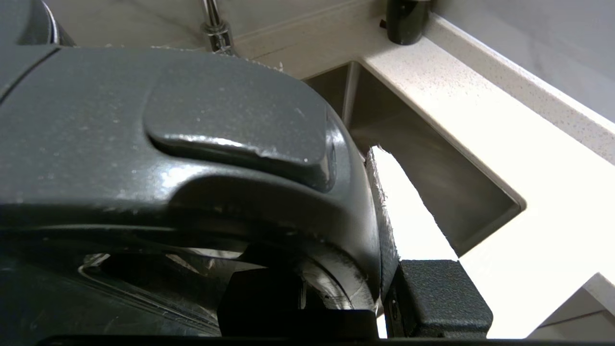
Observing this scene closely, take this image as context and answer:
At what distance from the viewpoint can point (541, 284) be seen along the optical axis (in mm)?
381

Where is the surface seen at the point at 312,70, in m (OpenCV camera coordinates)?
(0.007, -0.202, 0.592)

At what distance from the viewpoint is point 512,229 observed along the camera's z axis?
1.391 ft

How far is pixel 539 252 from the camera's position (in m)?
0.406

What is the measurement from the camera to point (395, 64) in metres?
0.594

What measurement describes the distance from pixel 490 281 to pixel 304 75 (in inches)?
17.64

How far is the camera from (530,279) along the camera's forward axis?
38.4cm

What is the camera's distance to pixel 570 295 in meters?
0.374

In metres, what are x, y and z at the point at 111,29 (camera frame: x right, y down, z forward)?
(-0.253, -0.190, 0.397)

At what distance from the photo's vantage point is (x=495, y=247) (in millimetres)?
410

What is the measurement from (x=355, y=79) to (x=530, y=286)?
455 millimetres

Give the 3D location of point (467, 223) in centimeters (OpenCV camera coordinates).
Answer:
(26.3, 7.6, 51.5)

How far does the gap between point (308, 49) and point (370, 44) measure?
0.124 meters

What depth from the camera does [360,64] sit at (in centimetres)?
60.9

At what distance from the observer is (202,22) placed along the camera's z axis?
1.511 feet
